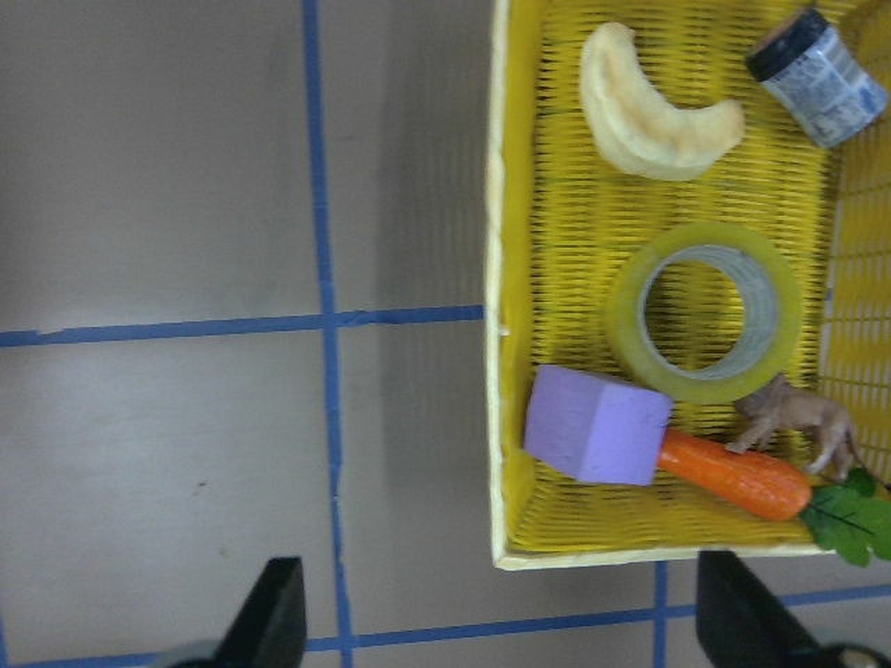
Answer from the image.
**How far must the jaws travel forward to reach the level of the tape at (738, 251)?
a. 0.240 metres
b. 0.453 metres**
a

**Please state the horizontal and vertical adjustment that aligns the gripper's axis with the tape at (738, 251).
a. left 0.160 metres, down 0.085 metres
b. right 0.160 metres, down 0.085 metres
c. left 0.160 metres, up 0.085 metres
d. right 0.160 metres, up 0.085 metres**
d

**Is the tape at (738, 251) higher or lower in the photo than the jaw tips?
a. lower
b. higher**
b

